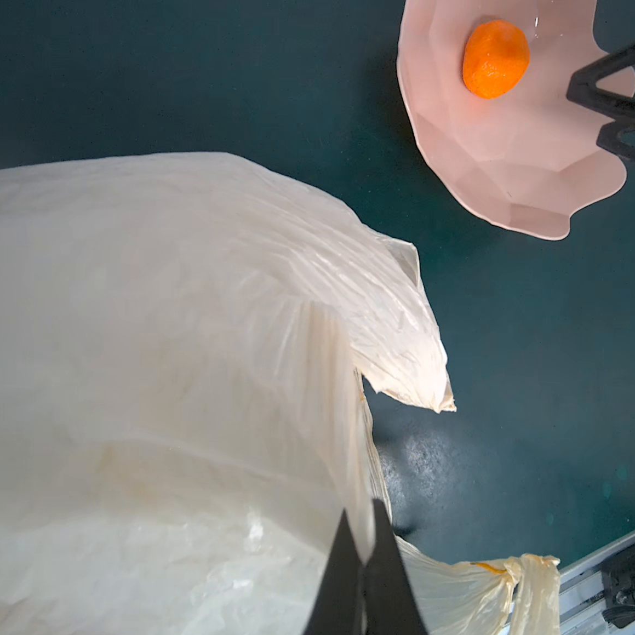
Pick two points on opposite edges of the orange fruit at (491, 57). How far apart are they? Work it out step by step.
Physical span ≈ 5.5 cm
Opposite edges: (466, 45), (523, 73)
Apparent span = √((523 − 466)² + (73 − 45)²) = 64 px
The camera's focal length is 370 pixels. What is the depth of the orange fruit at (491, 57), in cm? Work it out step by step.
Depth = focal length × physical span / apparent span = 370 × 5.5 / 64 = 31.8 cm
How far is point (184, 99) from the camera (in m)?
0.28
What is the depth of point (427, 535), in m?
0.34
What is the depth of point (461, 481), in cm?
35.3
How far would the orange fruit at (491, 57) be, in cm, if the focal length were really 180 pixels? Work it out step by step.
Depth = focal length × physical span / apparent span = 180 × 5.5 / 64 = 15.5 cm
